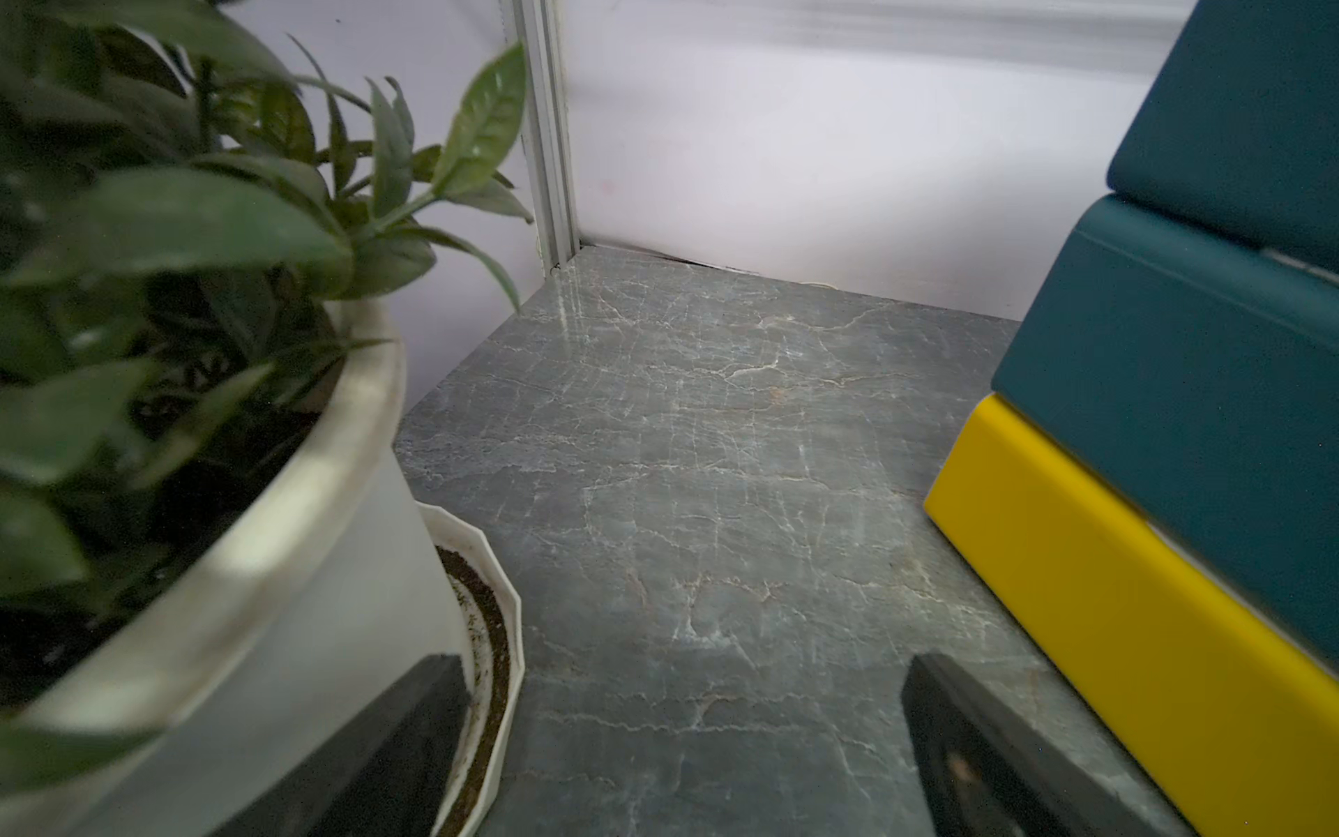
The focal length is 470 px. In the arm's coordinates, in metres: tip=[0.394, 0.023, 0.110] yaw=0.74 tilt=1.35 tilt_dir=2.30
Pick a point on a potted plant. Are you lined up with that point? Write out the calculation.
Potted plant: at (225, 585)
Where the gripper would land if lowered straight down: (668, 812)
Offset right in the image ≈ -0.061 m
Offset up in the image ≈ -0.007 m, ignoring height (the point only appears above the landing spot because of the viewpoint)
Image right, in the arm's axes = (cos(yaw), sin(yaw)) = (cos(0.74), sin(0.74)) = (0.738, 0.674)
Image up, in the arm's axes = (-sin(yaw), cos(yaw)) = (-0.674, 0.738)
Move = offset right × image right + offset up × image up = -0.061 × (0.738, 0.674) + (-0.007) × (-0.674, 0.738) = (-0.040, -0.046) m
Goal = tip + move = (0.394, 0.023) + (-0.040, -0.046) = (0.354, -0.023) m
Length of the move = √((-0.040)² + (-0.046)²) = 0.061 m
Lined up (within 0.02 m)? 0.061 ≥ 0.02, so no
